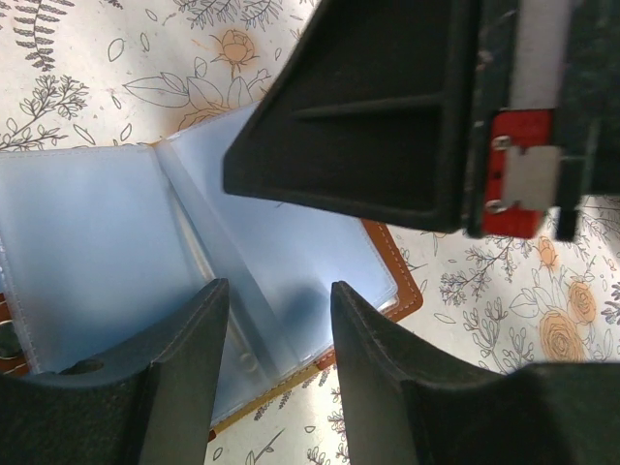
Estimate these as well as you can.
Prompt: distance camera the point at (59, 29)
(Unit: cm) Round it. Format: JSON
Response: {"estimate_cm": 15}

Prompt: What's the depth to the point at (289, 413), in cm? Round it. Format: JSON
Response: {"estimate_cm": 15}

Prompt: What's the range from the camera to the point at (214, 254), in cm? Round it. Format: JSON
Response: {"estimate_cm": 14}

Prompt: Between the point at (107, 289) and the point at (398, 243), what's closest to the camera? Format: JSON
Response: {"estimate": "point at (107, 289)"}

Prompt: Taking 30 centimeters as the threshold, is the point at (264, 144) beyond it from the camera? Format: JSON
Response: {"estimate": false}

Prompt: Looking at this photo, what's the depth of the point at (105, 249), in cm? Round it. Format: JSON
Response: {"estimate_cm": 12}

